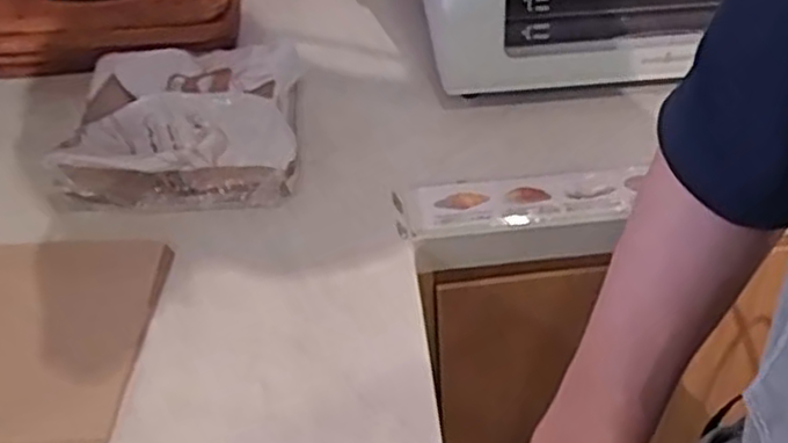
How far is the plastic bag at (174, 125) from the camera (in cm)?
76.2
